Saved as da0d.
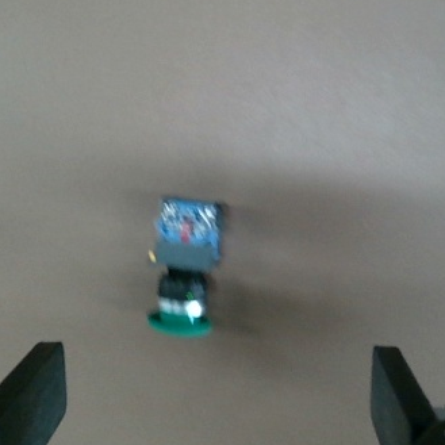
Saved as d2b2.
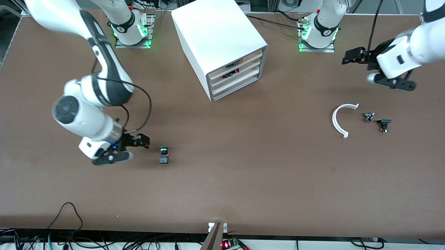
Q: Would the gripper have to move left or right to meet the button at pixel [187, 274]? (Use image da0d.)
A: left
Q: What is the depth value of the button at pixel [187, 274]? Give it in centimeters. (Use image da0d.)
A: roughly 30.6 cm
